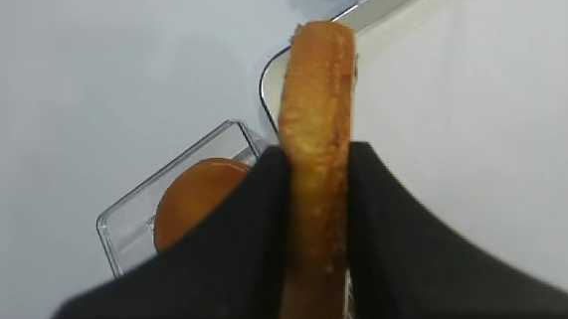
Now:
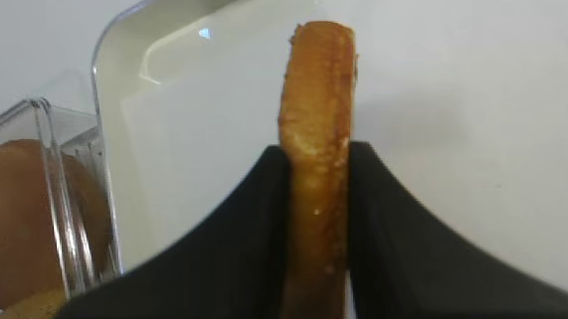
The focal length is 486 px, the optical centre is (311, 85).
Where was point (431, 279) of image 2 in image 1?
on the gripper
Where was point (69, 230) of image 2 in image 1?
hidden
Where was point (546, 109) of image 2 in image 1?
out of view
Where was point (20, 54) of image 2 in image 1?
[161, 109]
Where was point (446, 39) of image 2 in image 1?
[519, 27]
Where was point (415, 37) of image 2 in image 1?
[498, 30]
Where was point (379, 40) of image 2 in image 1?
[473, 36]
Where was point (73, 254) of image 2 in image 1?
hidden
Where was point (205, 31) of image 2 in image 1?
hidden
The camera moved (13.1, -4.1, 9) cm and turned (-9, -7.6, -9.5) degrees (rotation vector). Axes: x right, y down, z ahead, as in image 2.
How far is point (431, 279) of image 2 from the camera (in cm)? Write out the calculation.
In image 1: it moves with the camera, so can't triangulate
Estimated depth: about 6.1 cm
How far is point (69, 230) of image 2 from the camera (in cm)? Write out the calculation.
In image 1: hidden, so can't triangulate
Estimated depth: about 23.2 cm
